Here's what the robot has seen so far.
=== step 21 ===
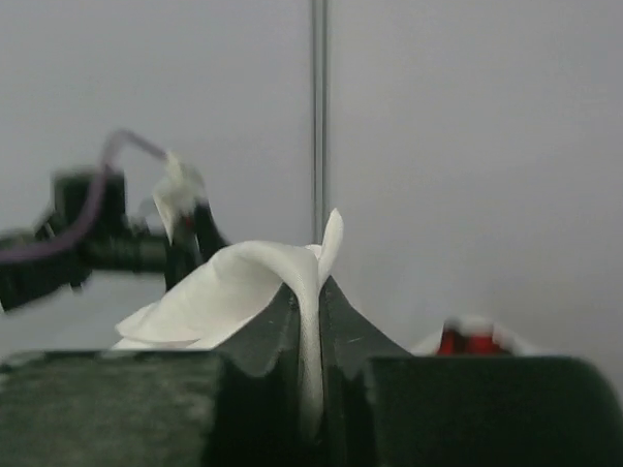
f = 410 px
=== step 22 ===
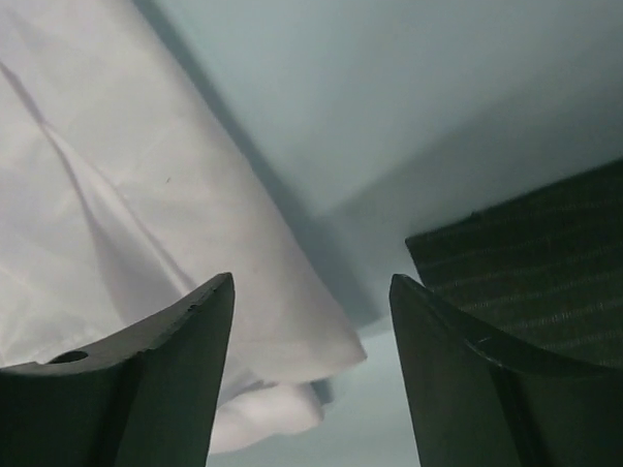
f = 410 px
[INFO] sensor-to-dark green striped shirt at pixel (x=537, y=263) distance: 0.151 m
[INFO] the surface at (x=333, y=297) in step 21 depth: 0.116 m
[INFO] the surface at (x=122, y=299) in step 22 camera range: 0.232 m
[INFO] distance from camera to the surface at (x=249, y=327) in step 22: 0.204 m
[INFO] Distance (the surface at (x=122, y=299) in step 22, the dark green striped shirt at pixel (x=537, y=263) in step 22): 0.212 m
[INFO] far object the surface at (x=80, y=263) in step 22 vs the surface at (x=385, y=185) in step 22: the surface at (x=80, y=263) in step 22
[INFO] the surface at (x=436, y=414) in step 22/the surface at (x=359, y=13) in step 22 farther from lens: the surface at (x=359, y=13) in step 22
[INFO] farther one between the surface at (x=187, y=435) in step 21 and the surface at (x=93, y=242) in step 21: the surface at (x=93, y=242) in step 21
